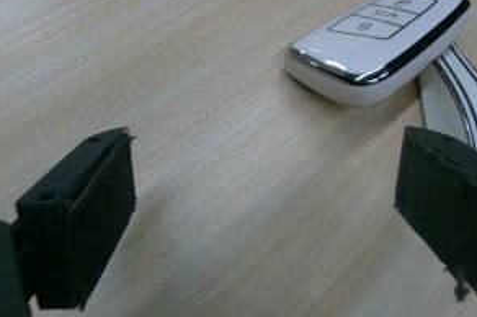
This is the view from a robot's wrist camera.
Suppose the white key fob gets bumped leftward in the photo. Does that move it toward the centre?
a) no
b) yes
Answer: b) yes
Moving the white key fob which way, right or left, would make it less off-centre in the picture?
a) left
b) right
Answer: a) left
